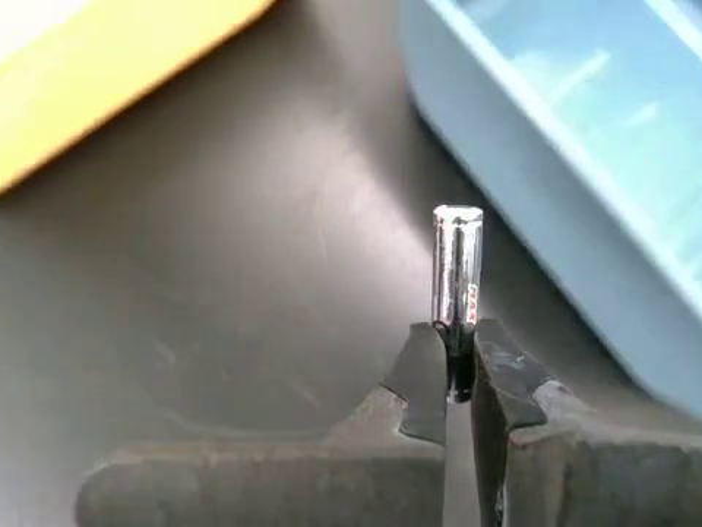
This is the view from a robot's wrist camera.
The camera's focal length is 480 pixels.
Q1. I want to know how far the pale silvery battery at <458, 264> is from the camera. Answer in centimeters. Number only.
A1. 9.6

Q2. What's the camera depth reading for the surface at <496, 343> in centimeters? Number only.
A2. 8.8

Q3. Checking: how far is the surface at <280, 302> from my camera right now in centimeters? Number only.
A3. 23.8

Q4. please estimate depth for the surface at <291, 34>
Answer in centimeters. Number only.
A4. 26.8

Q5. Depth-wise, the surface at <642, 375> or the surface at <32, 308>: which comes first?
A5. surface at <642, 375>

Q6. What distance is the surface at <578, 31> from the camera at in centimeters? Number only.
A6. 25.2

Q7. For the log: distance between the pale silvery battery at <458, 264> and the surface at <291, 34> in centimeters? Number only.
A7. 22.2

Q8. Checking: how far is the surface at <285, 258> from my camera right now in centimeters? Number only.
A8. 24.2

